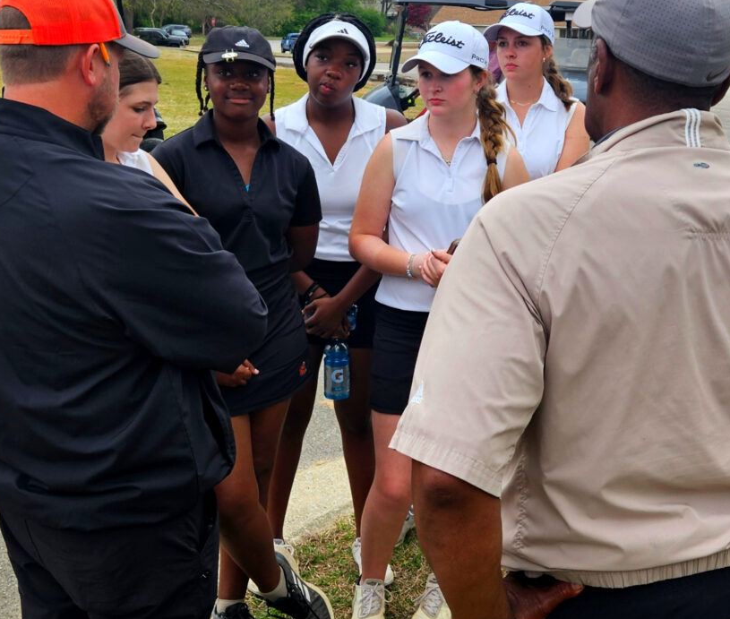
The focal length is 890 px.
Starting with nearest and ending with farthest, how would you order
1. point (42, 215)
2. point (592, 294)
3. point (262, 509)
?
point (592, 294) → point (42, 215) → point (262, 509)

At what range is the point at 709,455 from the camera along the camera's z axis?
1.50 metres

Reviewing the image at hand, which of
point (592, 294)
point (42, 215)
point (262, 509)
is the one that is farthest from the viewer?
point (262, 509)

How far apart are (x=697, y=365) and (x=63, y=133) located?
1327mm

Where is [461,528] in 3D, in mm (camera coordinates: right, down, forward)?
(160, 363, 1487)

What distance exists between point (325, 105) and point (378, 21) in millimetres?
59990

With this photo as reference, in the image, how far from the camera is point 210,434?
6.73 feet

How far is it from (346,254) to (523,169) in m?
0.75

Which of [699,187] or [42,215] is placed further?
[42,215]

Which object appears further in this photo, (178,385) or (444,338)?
(178,385)

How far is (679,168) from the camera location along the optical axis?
58.0 inches

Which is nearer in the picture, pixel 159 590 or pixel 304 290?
pixel 159 590

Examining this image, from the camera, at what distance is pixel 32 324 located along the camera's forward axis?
5.94 feet

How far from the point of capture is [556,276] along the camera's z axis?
1.41m

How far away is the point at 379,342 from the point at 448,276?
172 centimetres

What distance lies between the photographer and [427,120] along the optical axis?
3245mm

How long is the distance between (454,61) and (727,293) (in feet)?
6.20

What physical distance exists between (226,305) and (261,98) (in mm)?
1346

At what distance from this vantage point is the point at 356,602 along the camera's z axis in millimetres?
3227

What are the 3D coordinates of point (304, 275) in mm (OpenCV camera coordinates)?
(-233, -130, 3399)

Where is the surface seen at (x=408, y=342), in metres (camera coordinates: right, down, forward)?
(0.15, 0.12, 3.15)

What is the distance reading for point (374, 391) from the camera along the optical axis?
125 inches

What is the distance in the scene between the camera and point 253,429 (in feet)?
9.98
